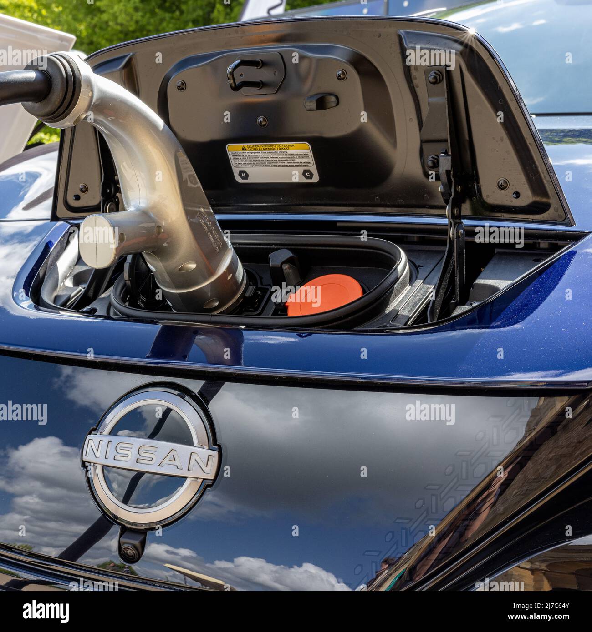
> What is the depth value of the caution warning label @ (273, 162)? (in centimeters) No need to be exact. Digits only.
107
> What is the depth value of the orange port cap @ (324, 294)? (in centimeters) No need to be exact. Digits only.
100
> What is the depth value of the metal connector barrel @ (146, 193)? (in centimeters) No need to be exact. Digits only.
92
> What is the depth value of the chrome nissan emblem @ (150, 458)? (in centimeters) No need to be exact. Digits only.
84
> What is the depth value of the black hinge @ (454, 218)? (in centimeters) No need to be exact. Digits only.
98
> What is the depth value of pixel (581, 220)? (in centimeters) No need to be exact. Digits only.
94
